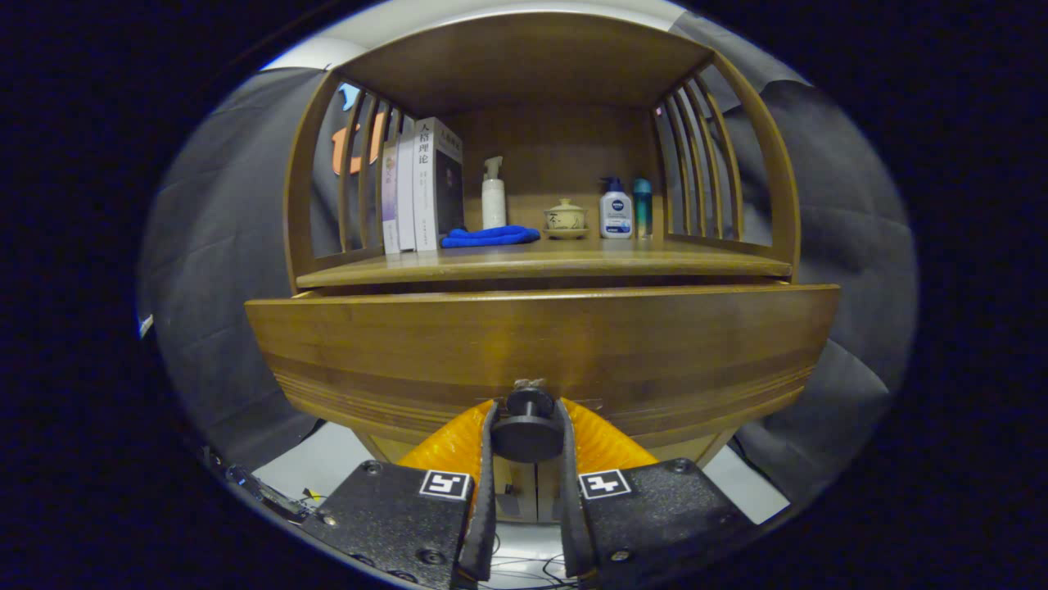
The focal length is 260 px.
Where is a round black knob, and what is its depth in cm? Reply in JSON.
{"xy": [526, 426], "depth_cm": 11.2}
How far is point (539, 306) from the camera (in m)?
0.147
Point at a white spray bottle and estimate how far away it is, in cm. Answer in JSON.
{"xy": [493, 195], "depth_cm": 46.7}
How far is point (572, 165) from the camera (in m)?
0.506
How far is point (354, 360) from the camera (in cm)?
17.2
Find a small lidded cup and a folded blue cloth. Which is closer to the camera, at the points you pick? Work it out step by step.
Small lidded cup: pixel (565, 217), depth ≈ 43.9 cm
Folded blue cloth: pixel (490, 237), depth ≈ 38.9 cm
Depths: 38.9 < 43.9
Closer: folded blue cloth
